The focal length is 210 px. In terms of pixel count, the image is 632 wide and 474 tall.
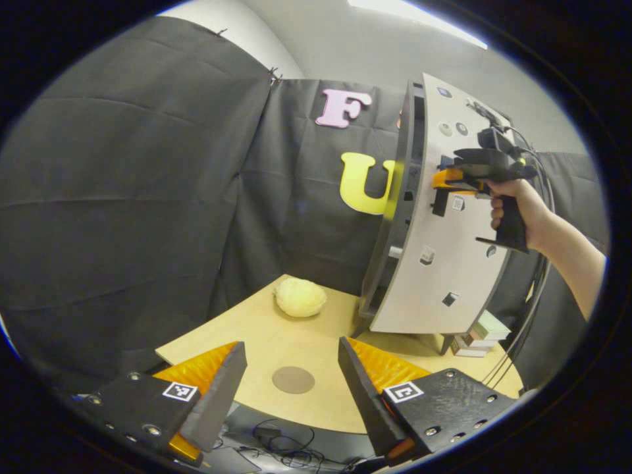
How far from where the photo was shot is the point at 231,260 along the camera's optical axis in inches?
46.67

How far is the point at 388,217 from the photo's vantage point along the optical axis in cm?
67.7

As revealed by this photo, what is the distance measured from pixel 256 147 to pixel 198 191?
1.627 feet

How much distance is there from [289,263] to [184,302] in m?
0.627

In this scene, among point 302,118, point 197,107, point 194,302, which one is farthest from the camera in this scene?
point 302,118

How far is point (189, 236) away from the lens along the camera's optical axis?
85.7 cm

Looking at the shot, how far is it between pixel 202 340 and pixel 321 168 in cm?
105.1

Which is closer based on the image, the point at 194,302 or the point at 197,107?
the point at 197,107

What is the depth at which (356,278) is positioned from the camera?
3.577ft

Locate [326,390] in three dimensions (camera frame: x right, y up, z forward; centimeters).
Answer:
(4.4, -46.3, 41.9)

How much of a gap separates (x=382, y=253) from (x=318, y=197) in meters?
0.593

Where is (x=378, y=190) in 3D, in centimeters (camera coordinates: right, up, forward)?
(33.1, 27.2, 103.9)

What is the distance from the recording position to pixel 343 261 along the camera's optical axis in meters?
1.100

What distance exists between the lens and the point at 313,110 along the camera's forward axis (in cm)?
109.6

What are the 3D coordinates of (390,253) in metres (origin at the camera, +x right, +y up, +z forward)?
(0.228, -0.057, 0.615)

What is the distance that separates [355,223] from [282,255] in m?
0.449

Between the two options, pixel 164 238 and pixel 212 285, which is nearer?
pixel 164 238

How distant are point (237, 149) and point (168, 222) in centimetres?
59.6

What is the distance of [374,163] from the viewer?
1040 millimetres

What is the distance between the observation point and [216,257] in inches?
41.63

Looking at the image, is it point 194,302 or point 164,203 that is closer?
point 164,203

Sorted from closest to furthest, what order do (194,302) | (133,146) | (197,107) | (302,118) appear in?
1. (133,146)
2. (197,107)
3. (194,302)
4. (302,118)

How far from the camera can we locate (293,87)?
1104mm
